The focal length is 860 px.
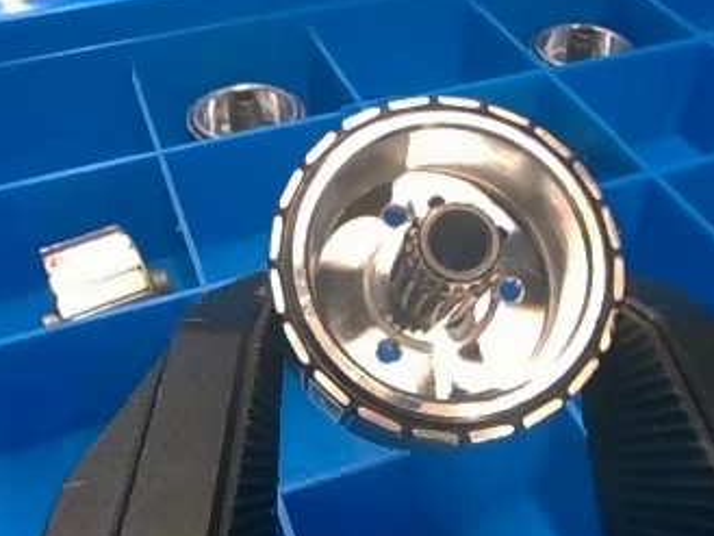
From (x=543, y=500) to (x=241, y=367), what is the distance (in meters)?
0.122

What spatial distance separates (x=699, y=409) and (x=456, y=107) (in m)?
0.038

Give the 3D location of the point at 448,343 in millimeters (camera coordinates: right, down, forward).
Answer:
(9, 7, 85)

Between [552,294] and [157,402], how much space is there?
40mm

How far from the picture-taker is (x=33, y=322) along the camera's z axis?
219 millimetres

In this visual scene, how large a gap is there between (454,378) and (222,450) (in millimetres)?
26

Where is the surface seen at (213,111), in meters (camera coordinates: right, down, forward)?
(-0.041, -0.045, 0.245)

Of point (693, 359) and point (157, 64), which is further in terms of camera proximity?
point (157, 64)

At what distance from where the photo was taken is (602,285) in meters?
0.085

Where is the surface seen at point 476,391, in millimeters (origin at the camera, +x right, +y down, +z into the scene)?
(11, 12, 83)

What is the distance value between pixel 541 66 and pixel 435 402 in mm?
181

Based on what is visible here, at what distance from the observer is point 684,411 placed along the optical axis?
72 millimetres

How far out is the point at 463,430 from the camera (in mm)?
81

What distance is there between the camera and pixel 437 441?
3.20 inches

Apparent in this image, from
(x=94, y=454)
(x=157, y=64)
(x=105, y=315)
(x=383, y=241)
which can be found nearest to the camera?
(x=94, y=454)

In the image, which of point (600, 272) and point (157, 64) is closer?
point (600, 272)

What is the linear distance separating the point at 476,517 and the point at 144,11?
0.517 ft

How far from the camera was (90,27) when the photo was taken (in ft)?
0.759

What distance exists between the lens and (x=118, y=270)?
191 millimetres

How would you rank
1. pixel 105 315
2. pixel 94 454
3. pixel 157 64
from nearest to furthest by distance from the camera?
pixel 94 454 < pixel 105 315 < pixel 157 64

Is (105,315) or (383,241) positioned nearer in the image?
(383,241)

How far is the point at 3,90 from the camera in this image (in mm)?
229

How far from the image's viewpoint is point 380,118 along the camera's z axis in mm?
91
